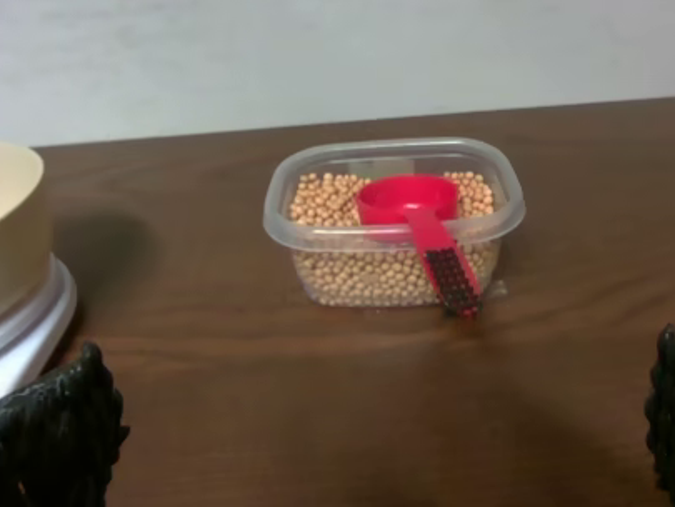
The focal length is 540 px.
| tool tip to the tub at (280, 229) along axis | 20.8 centimetres |
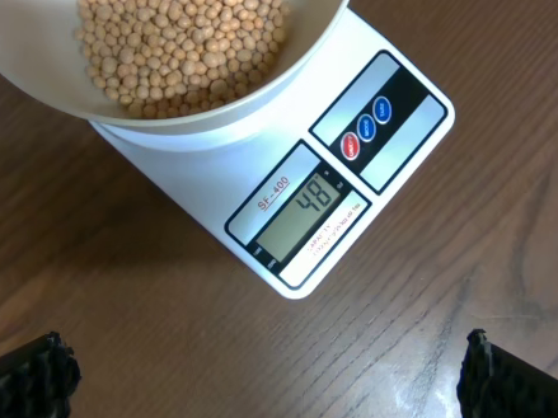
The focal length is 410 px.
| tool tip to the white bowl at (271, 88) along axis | 9.2 centimetres |
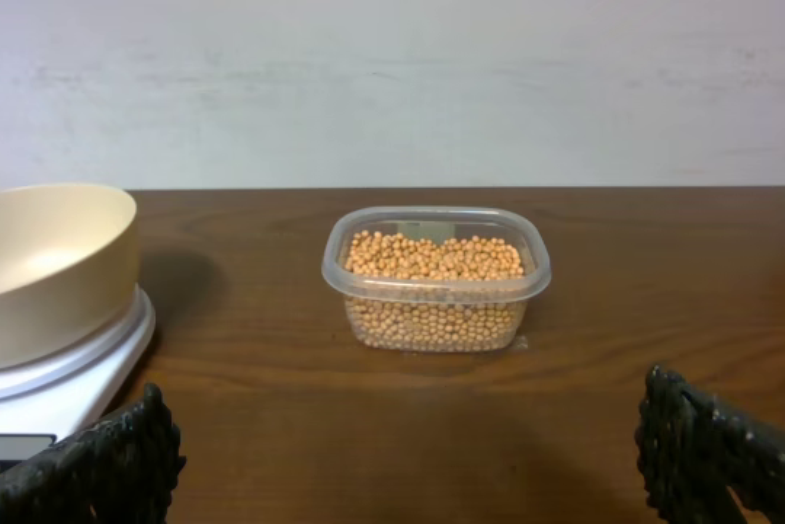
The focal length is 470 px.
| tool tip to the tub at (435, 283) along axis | 19.7 centimetres |
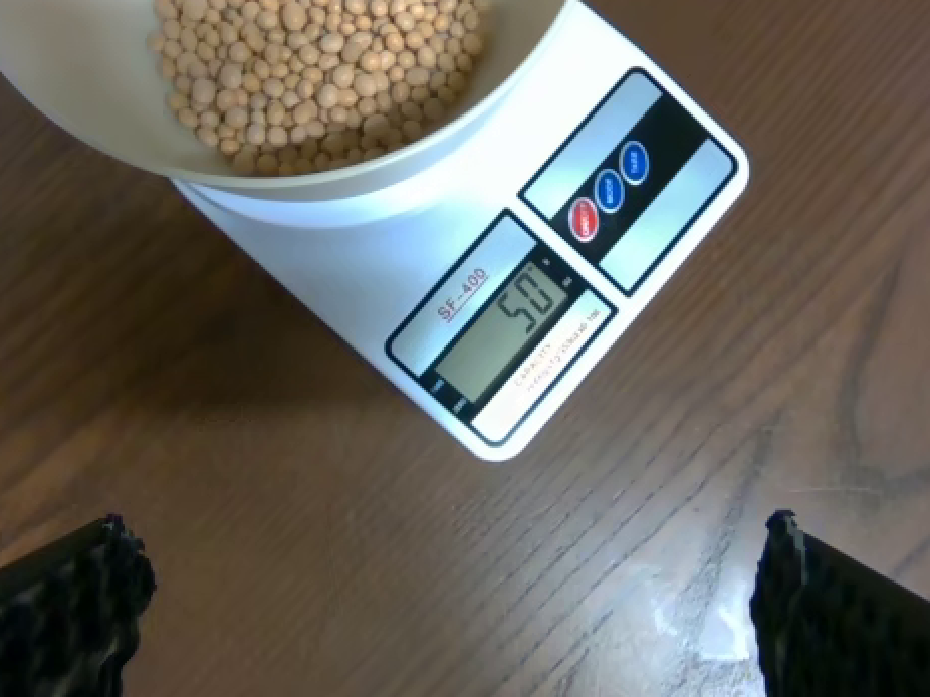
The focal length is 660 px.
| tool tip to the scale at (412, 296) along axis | 14.7 centimetres |
